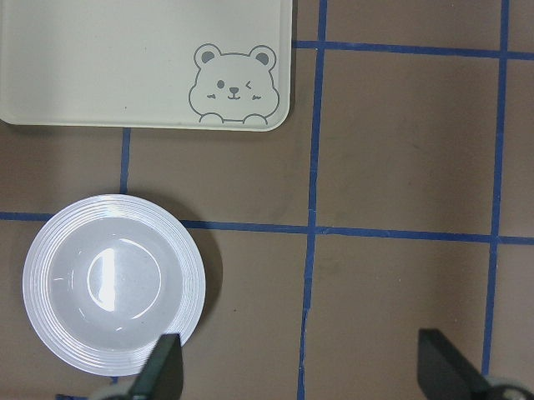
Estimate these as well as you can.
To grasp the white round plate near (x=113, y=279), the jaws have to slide left.
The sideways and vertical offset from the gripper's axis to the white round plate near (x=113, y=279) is 0.211 m to the left and 0.081 m down.
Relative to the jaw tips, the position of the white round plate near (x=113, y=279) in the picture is higher.
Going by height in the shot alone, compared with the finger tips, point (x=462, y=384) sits lower.
